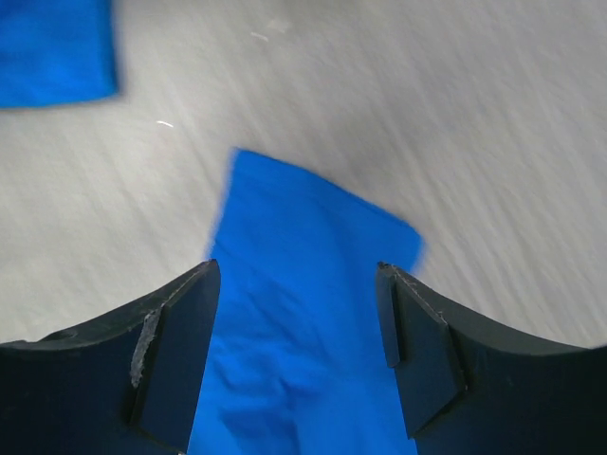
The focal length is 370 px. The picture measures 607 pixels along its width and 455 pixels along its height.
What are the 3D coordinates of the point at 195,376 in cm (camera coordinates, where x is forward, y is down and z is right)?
(11.7, 4.7, -3.5)

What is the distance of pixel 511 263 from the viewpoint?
29.6 centimetres

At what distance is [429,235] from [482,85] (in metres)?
0.124

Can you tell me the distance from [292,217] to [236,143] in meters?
0.074

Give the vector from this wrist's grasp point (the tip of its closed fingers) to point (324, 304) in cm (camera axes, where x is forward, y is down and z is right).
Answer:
(13.5, 4.1, 1.8)

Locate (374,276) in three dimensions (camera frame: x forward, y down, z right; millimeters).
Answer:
(289, 38, 54)

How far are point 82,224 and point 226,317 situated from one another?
0.464ft

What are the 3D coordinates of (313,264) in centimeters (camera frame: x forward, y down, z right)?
(28.8, 2.9, 0.7)

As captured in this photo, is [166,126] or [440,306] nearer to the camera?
[440,306]

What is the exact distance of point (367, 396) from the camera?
28.1cm

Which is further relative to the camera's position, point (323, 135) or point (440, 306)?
point (323, 135)

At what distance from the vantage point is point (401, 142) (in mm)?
292

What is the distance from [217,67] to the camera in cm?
29.2

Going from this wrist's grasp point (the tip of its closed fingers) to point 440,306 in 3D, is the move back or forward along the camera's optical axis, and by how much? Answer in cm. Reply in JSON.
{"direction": "back", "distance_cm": 5.2}

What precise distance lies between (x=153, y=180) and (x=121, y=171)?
0.027 metres

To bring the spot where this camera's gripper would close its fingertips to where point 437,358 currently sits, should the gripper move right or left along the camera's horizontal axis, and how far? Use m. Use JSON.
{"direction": "right", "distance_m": 0.034}

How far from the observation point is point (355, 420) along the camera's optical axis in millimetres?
281

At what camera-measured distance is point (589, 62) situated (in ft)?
0.937

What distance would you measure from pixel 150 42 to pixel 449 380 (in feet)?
1.045

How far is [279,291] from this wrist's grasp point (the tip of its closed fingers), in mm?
147

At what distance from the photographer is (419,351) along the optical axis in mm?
100

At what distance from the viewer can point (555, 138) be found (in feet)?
0.950

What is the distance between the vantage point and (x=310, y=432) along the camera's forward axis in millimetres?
290

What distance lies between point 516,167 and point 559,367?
0.289 m
